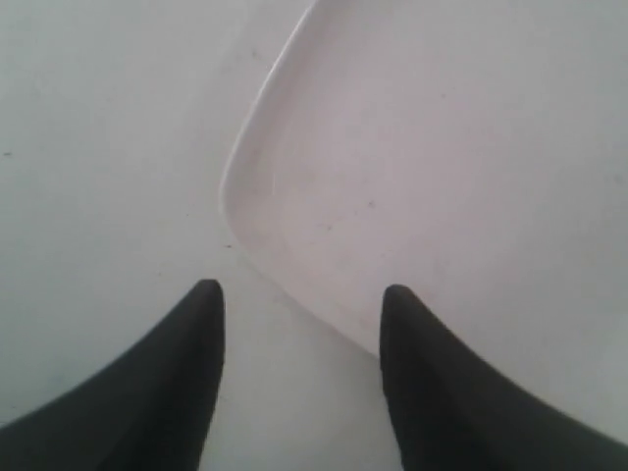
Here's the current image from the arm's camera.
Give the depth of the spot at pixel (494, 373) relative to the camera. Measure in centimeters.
Somewhere near 7.8 cm.
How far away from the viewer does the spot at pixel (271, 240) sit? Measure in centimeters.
Around 22.4 cm.
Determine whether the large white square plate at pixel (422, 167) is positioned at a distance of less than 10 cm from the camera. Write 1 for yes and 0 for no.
0
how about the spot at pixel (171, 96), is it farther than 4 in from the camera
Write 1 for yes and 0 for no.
1
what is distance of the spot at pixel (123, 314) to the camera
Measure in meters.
Close to 0.214 m.
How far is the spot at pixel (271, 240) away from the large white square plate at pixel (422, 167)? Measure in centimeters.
It comes to 8.2 cm.
